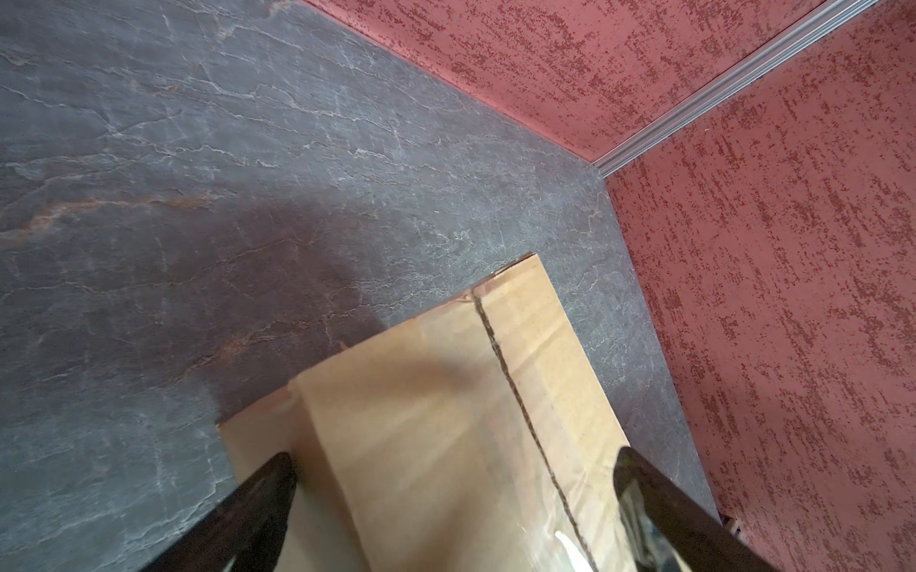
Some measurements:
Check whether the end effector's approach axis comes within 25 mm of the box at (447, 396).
Yes.

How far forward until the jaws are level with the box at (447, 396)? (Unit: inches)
Around 0.6 in forward.

